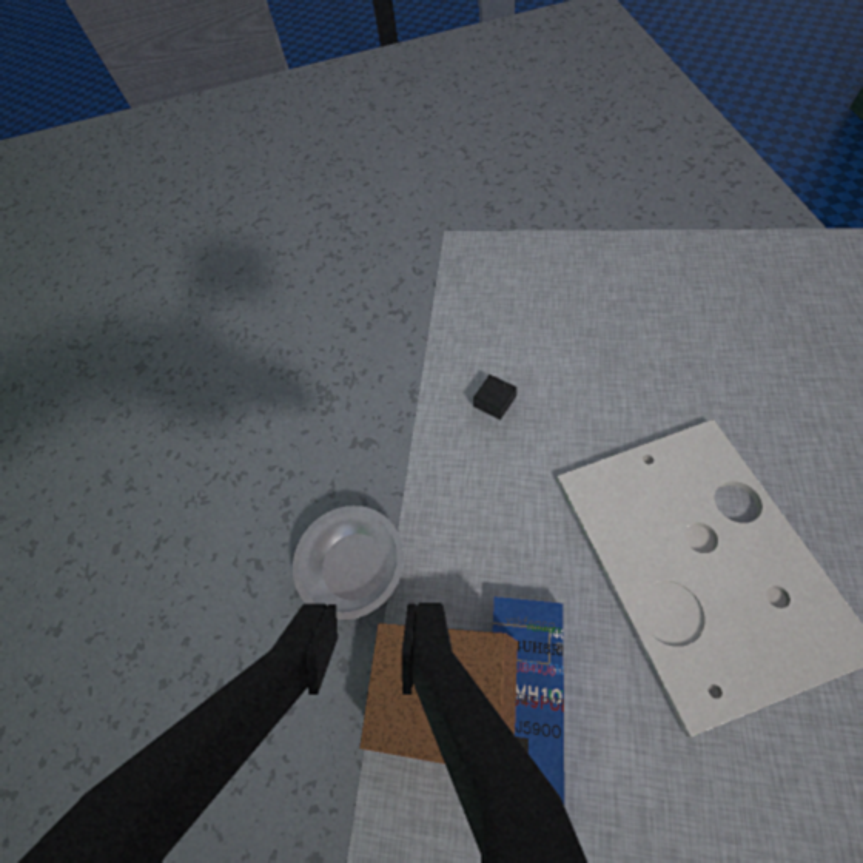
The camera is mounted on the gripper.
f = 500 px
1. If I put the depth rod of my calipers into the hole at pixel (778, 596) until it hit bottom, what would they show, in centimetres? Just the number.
0.6
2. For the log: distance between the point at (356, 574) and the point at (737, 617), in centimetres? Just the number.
25.8
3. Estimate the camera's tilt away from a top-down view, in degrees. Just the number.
29
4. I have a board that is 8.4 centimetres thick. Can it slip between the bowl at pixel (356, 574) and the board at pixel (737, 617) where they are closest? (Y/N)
Y.
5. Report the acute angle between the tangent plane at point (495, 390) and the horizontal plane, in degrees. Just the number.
0
